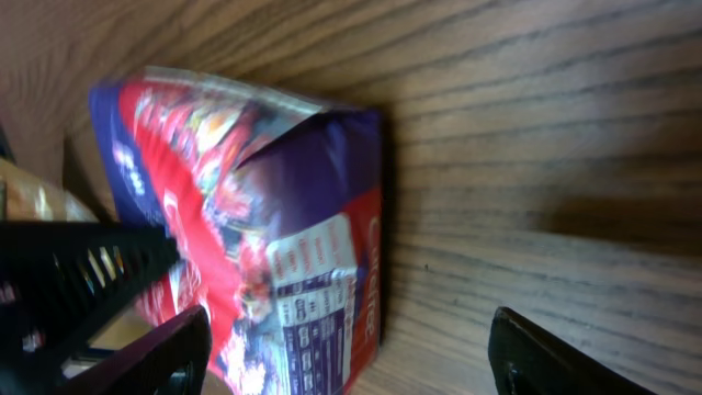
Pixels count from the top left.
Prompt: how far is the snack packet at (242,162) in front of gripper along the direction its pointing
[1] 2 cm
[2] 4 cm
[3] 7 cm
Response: [1] 2 cm

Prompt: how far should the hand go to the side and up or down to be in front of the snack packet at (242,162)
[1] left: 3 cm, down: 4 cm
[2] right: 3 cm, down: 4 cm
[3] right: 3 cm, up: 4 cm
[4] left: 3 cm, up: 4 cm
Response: [4] left: 3 cm, up: 4 cm

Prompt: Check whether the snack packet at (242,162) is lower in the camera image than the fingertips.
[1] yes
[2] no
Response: [2] no

